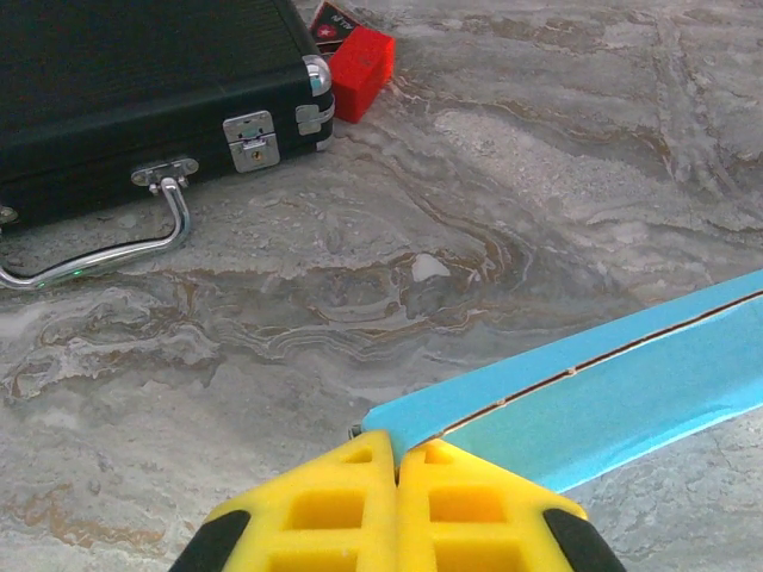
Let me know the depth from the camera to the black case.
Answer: 0.240 m
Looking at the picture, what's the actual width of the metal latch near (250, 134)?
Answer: 0.026 m
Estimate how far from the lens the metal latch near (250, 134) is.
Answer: 0.261 m
